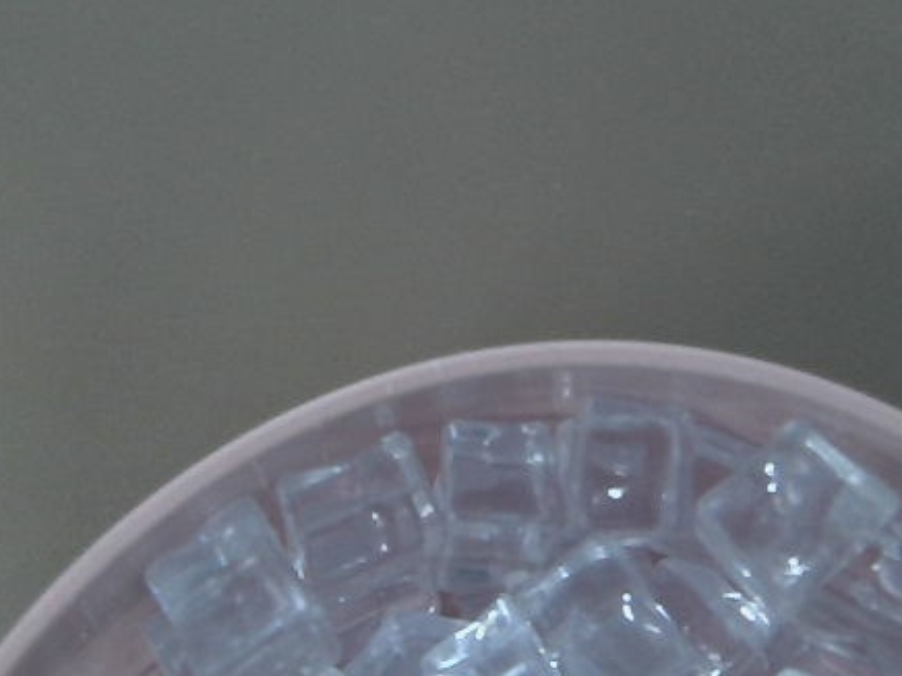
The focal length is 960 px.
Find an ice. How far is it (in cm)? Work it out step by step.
Position in the image: (499, 484)
Endpoints: (498, 423), (502, 587)
Apparent span = sqrt((502 - 498)^2 + (587 - 423)^2) = 164 px
Actual span ≈ 2.9 cm
Distance from the camera = focal length * actual span / apparent span = 960 * 2.9 / 164 = 17.0 cm
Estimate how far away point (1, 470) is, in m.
0.224
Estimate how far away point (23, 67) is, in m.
0.238
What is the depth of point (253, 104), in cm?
24.0
